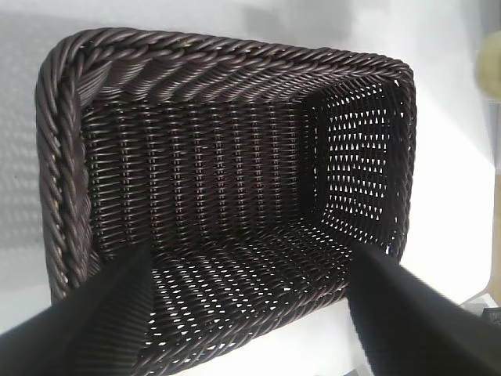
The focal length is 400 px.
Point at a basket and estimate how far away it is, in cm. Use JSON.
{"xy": [226, 196], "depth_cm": 34.2}
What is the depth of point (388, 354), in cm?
9.9
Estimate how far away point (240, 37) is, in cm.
34.6
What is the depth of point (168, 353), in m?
0.22
